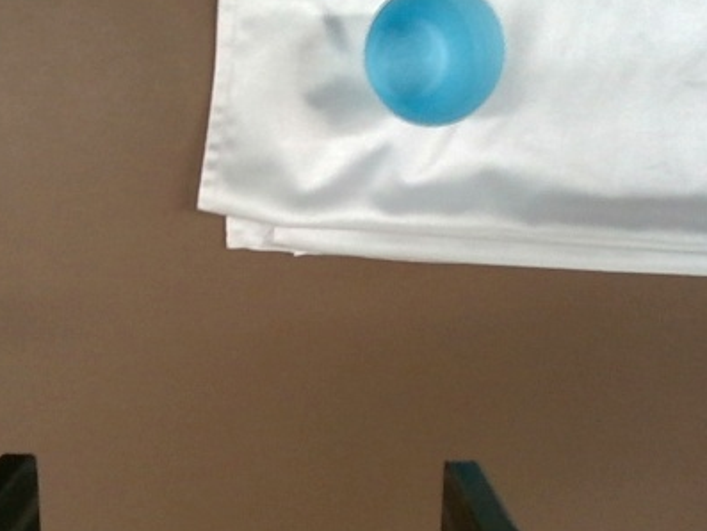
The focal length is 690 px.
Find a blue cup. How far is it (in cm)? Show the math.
Position in the image: (435, 43)
Opposite edges: (383, 102), (485, 0)
Size in the image = √((485 − 383)² + (102 − 0)²) = 144 px
Real size ≈ 7.4 cm
Distance from the camera = focal length × real size / size in the image = 690 × 7.4 / 144 = 35.5 cm
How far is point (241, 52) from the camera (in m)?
0.44
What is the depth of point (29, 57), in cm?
44.2
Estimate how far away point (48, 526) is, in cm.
51.0
